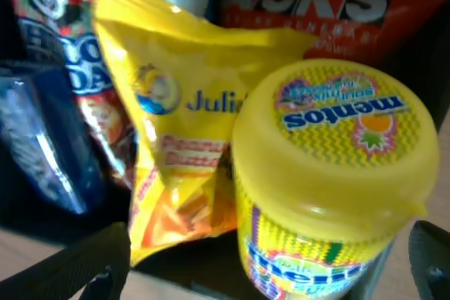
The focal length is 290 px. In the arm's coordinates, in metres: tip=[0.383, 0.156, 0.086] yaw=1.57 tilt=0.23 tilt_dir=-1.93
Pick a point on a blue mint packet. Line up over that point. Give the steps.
Blue mint packet: at (32, 109)
Where the gripper would land: (265, 244)
Gap right in the image ≈ -0.108 m
Gap up in the image ≈ 0.035 m
Image right, in the arm's axes = (cos(yaw), sin(yaw)) = (cos(1.57), sin(1.57)) = (0.001, 1.000)
Image up, in the arm's axes = (-sin(yaw), cos(yaw)) = (-1.000, 0.001)
Move = gap right * image right + gap up * image up = -0.108 * (0.001, 1.000) + 0.035 * (-1.000, 0.001) = (-0.035, -0.108) m
Target = tip + move = (0.383, 0.156) + (-0.035, -0.108) = (0.348, 0.048) m
Length of the move = sqrt((-0.035)^2 + (-0.108)^2) = 0.114 m
Lined up already (within 0.02 m)? 0.114 >= 0.02, so no
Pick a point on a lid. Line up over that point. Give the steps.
Lid: at (336, 145)
Where the gripper would land: (265, 244)
Gap right in the image ≈ 0.020 m
Gap up in the image ≈ 0.041 m
Image right, in the arm's axes = (cos(yaw), sin(yaw)) = (cos(1.57), sin(1.57)) = (0.001, 1.000)
Image up, in the arm's axes = (-sin(yaw), cos(yaw)) = (-1.000, 0.001)
Move = gap right * image right + gap up * image up = 0.020 * (0.001, 1.000) + 0.041 * (-1.000, 0.001) = (-0.041, 0.020) m
Target = tip + move = (0.383, 0.156) + (-0.041, 0.020) = (0.342, 0.176) m
Length of the move = sqrt((-0.041)^2 + 0.020^2) = 0.046 m
Lined up already (within 0.02 m)? 0.046 >= 0.02, so no
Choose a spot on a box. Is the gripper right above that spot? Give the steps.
Box: at (198, 264)
Where the gripper would land: (265, 244)
Gap right in the image ≈ -0.042 m
Gap up in the image ≈ -0.046 m
Image right, in the arm's axes = (cos(yaw), sin(yaw)) = (cos(1.57), sin(1.57)) = (0.001, 1.000)
Image up, in the arm's axes = (-sin(yaw), cos(yaw)) = (-1.000, 0.001)
Move = gap right * image right + gap up * image up = -0.042 * (0.001, 1.000) + (-0.046) * (-1.000, 0.001) = (0.046, -0.042) m
Target = tip + move = (0.383, 0.156) + (0.046, -0.042) = (0.429, 0.114) m
Length of the move = sqrt(0.046^2 + (-0.042)^2) = 0.062 m
Lined up (within 0.02 m)? 0.062 >= 0.02, so no
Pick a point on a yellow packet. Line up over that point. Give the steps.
Yellow packet: at (186, 64)
Where the gripper would land: (265, 244)
Gap right in the image ≈ -0.022 m
Gap up in the image ≈ 0.057 m
Image right, in the arm's axes = (cos(yaw), sin(yaw)) = (cos(1.57), sin(1.57)) = (0.001, 1.000)
Image up, in the arm's axes = (-sin(yaw), cos(yaw)) = (-1.000, 0.001)
Move = gap right * image right + gap up * image up = -0.022 * (0.001, 1.000) + 0.057 * (-1.000, 0.001) = (-0.057, -0.022) m
Target = tip + move = (0.383, 0.156) + (-0.057, -0.022) = (0.326, 0.134) m
Length of the move = sqrt((-0.057)^2 + (-0.022)^2) = 0.061 m
Lined up already (within 0.02 m)? 0.061 >= 0.02, so no
